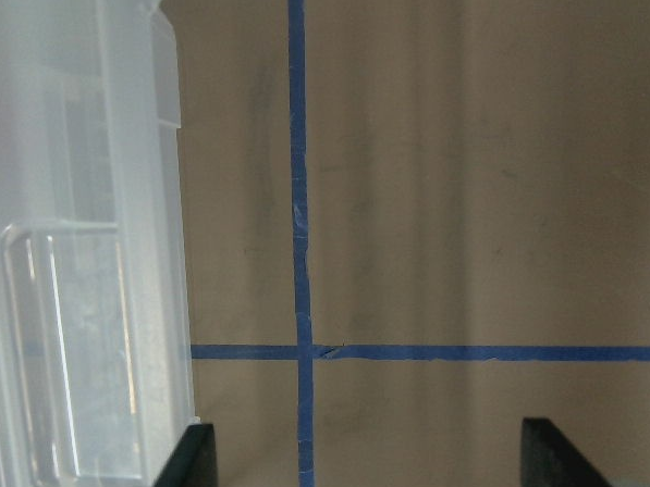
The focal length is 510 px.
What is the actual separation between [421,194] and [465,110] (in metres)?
0.057

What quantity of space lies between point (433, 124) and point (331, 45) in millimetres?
80

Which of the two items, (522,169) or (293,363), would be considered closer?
(522,169)

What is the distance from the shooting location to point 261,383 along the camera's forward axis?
0.337 meters

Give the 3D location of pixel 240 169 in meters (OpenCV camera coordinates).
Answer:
(-0.054, -0.048, 0.324)

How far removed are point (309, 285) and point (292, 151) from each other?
0.283 feet

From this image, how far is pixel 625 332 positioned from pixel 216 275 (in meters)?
0.263

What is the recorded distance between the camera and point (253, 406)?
0.339 metres

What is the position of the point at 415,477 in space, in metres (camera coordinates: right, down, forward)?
(0.060, 0.157, 0.335)

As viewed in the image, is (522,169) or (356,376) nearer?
(522,169)

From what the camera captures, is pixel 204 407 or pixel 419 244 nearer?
pixel 419 244

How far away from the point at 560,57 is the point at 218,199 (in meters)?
0.227

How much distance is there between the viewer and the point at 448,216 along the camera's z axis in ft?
1.041

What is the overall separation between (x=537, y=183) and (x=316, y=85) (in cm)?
14.9

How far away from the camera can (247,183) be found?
324mm

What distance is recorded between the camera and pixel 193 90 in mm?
321

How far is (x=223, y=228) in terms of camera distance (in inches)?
12.92

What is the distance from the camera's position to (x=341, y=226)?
32.3 centimetres

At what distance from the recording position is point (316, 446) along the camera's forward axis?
33.8 centimetres

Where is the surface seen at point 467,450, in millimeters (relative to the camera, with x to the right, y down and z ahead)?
(94, 137, 331)

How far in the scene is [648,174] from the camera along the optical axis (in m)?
0.306
